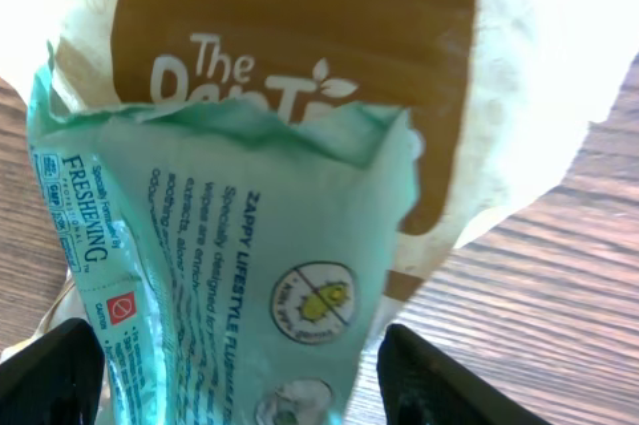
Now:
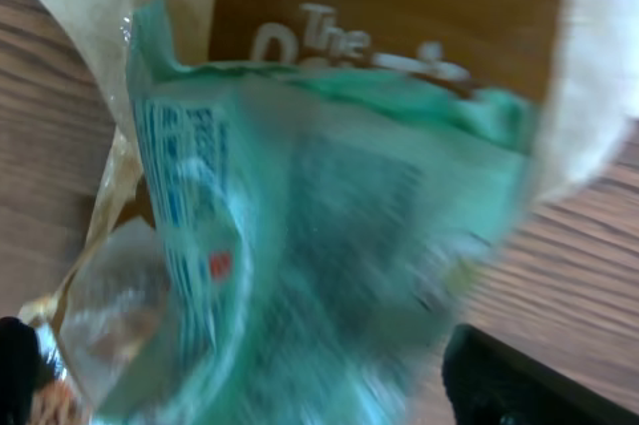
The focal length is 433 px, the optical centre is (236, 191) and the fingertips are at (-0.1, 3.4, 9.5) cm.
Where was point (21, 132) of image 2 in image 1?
[14, 181]
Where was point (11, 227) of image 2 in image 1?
[13, 271]
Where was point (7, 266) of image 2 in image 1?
[12, 308]
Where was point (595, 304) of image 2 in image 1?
[617, 331]
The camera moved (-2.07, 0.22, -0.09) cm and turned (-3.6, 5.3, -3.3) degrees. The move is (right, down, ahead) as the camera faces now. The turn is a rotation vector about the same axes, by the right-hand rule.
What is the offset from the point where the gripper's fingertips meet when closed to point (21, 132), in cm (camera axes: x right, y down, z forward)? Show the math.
In image 1: (14, 181)
Lens distortion: small
With the camera's turn undone = (14, 181) rotated by (3.6, -5.3, 3.3) degrees = (-39, 138)
Disparity in x = -39 - 21 = -60 px
Pixels from centre = -39 - 236 = -275 px
Depth = (focal length × move right - pixels from centre × move ahead) / disparity = (433 × (-2.07) - (-275) × (-0.09)) / (-60) = (-896.31 - 24.75) / (-60) = -921.06 / (-60) = 15.4 cm
Right of the camera = (x - centre x) × depth / focal length = (21 - 236) × 15.4 / 433 = -7.6 cm
Down from the camera = (y - centre y) × depth / focal length = (132 - 191) × 15.4 / 433 = -2.1 cm
Offset = (right, down, depth) - fingertips = (-7.6, -2.1, 15.4) - (-0.1, 3.4, 9.5) = (-7.5, -5.5, 5.9) cm
Between the fingers? no
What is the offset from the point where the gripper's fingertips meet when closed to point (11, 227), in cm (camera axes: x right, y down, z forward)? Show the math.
In image 1: (13, 271)
Lens distortion: small
With the camera's turn undone = (13, 271) rotated by (3.6, -5.3, 3.3) degrees = (-42, 232)
Disparity in x = -42 - 11 = -53 px
Pixels from centre = -42 - 236 = -278 px
Depth = (focal length × move right - pixels from centre × move ahead) / disparity = (433 × (-2.07) - (-278) × (-0.09)) / (-53) = (-896.31 - 25.02) / (-53) = -921.33 / (-53) = 17.4 cm
Right of the camera = (x - centre x) × depth / focal length = (11 - 236) × 17.4 / 433 = -9.0 cm
Down from the camera = (y - centre y) × depth / focal length = (227 - 191) × 17.4 / 433 = 1.4 cm
Offset = (right, down, depth) - fingertips = (-9.0, 1.4, 17.4) - (-0.1, 3.4, 9.5) = (-8.9, -2.0, 7.9) cm
Between the fingers? no
